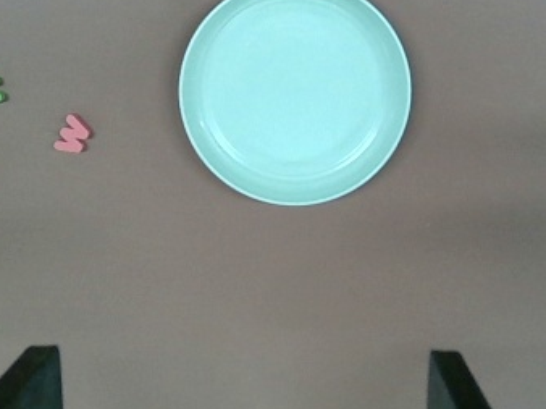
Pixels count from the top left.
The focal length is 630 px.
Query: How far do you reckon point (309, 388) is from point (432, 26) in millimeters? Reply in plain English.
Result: I get 377 millimetres.
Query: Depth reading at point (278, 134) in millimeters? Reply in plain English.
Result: The camera is 563 millimetres from point (278, 134).
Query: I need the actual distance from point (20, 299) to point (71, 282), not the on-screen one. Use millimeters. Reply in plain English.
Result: Estimated: 57 millimetres.
